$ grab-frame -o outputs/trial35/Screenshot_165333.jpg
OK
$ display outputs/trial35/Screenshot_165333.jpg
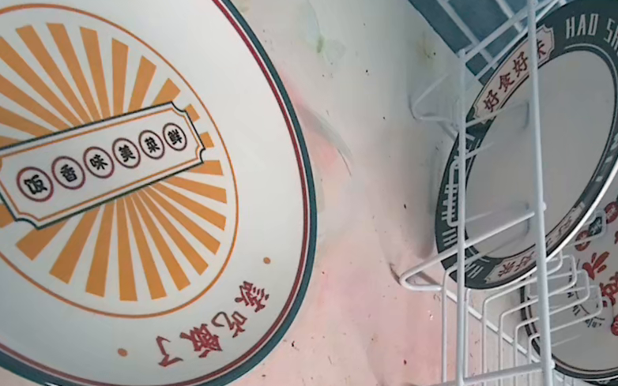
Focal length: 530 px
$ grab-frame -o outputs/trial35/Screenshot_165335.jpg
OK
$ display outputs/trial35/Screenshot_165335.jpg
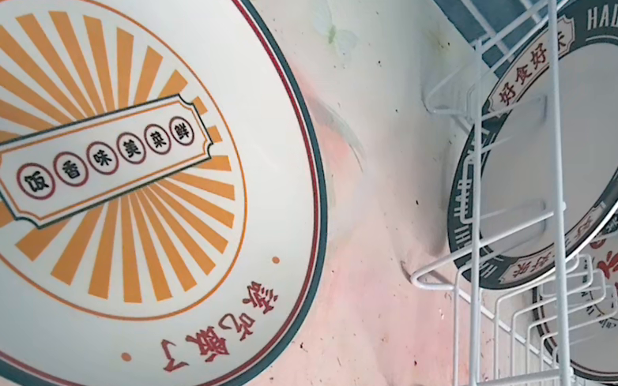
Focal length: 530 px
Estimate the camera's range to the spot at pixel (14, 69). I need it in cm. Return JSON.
{"answer_cm": 22.6}
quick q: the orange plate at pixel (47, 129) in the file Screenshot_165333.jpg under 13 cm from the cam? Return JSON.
{"answer": false}
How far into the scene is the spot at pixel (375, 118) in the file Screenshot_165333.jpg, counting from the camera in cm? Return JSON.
{"answer_cm": 41.4}
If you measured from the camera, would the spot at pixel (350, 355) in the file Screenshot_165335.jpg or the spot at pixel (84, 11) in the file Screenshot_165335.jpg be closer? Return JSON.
{"answer": "spot at pixel (84, 11) in the file Screenshot_165335.jpg"}
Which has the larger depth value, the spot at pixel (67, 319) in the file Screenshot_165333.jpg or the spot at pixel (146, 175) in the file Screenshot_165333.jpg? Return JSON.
{"answer": "spot at pixel (146, 175) in the file Screenshot_165333.jpg"}
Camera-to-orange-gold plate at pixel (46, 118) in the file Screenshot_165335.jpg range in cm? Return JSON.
{"answer_cm": 22.7}
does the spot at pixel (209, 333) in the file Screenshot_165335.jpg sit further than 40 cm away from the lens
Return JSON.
{"answer": false}
